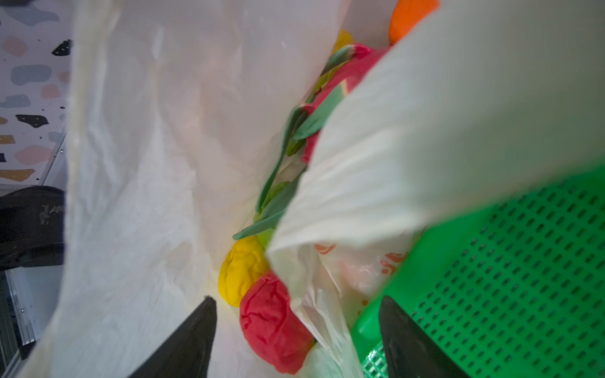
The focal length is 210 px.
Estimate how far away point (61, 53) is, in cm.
40.8
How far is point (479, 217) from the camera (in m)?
0.182
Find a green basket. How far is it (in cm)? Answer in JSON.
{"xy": [498, 285], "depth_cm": 17.6}
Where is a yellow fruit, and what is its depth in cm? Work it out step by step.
Pixel: (244, 266)
Edges: (220, 294), (261, 245)
Size in pixels = √((261 - 220)² + (294 - 245)²) = 64 px
Actual size ≈ 5.9 cm
Depth = focal length × actual size / size in pixels = 210 × 5.9 / 64 = 19.4 cm
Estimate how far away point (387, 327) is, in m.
0.086
